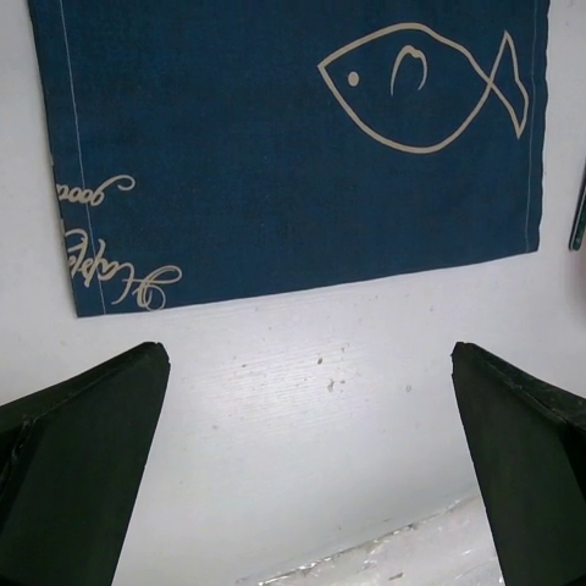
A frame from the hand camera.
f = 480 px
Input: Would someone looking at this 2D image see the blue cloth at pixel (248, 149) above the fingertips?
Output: Yes.
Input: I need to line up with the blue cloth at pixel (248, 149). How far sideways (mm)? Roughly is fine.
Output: 53 mm left.
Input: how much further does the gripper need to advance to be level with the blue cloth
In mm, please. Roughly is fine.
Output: 237 mm.
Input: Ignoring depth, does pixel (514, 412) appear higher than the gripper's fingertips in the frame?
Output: No.
